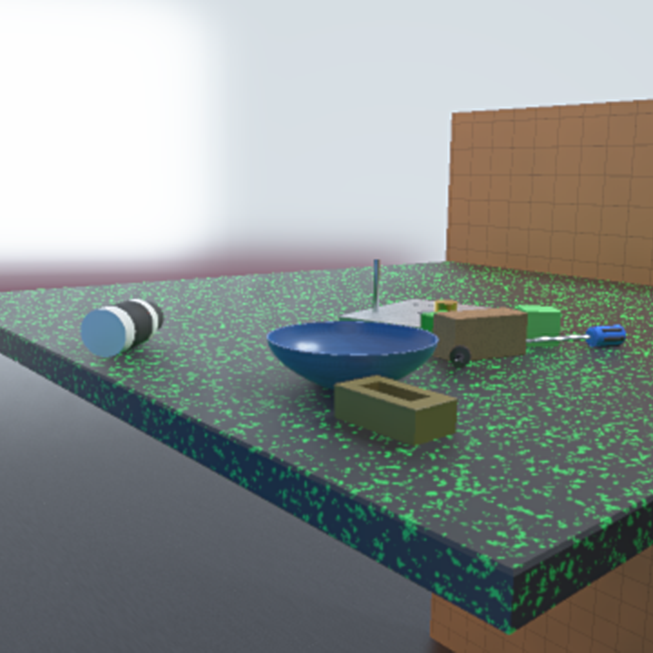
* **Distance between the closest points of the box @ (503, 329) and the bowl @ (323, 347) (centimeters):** 4.5
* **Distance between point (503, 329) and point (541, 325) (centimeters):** 7.5
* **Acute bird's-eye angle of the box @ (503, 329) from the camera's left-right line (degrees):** 26
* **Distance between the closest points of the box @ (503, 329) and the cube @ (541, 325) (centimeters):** 2.7
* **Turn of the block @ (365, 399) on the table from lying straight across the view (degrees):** 50
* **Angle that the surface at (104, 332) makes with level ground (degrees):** 90
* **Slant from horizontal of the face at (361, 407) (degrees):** 90
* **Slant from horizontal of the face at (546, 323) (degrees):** 90
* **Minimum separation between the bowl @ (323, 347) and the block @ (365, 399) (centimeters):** 0.9
